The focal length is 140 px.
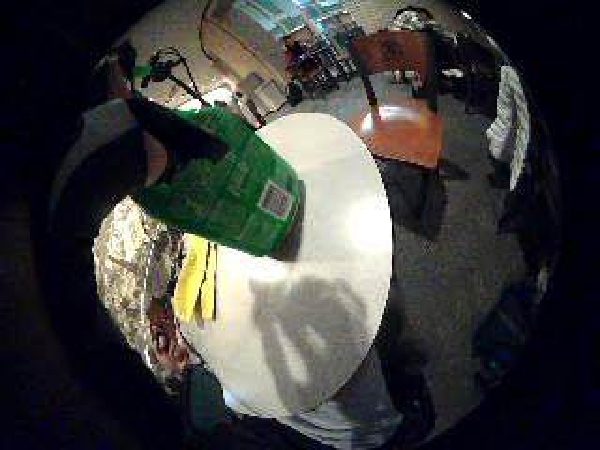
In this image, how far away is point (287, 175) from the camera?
0.133 metres

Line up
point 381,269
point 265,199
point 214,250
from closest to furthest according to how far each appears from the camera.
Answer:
1. point 381,269
2. point 265,199
3. point 214,250

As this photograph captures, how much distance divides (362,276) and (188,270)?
379 millimetres

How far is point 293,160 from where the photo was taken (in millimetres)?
181

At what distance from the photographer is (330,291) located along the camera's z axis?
0.333 feet

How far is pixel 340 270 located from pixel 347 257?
0.012 meters

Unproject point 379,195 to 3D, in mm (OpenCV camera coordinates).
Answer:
(57, -16, 99)

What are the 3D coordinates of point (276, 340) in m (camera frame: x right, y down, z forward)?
(-0.028, 0.125, 0.112)

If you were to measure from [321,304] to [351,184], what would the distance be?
104 millimetres

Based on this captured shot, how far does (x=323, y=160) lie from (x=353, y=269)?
0.374 ft

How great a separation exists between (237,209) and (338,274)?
3.63 inches

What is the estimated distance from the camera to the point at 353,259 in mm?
100

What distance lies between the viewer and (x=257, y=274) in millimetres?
158

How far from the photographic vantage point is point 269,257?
156 mm

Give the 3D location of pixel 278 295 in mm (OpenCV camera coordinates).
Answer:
(-26, 80, 130)

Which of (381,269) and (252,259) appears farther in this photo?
(252,259)

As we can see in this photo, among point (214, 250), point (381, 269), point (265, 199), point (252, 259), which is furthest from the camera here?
point (214, 250)

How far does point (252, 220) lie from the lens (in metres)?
0.113

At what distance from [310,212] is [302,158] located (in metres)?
0.076

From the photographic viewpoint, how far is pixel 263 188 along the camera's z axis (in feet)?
0.363

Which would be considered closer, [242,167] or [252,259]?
[242,167]

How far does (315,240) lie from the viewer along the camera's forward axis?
0.125 m

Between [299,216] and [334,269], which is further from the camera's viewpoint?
[299,216]
